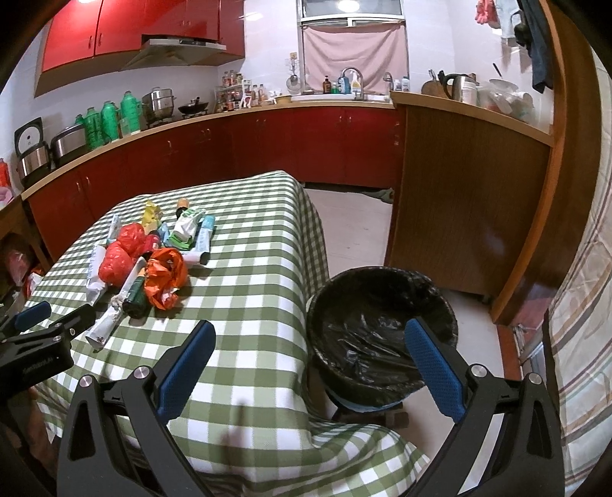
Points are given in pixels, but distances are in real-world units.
How far does the spot at (389, 215) sit from the spot at (380, 82)? Tell me briefly.
roughly 140.8 cm

Give me the range from the camera to the spot at (380, 82). Tell me briefly.
171.1 cm from the camera.

What's the depth to the spot at (193, 311)? Tell me briefly.
Maybe 18.5 cm.

Distance of the spot at (201, 397) relative to the spot at (205, 274)? Tell me briefly.
About 13.2 cm.

Tell me how far into the scene the spot at (205, 274) sits, measured from the camera. Answer in a sentence.
The camera is 22.5 cm from the spot at (205, 274).

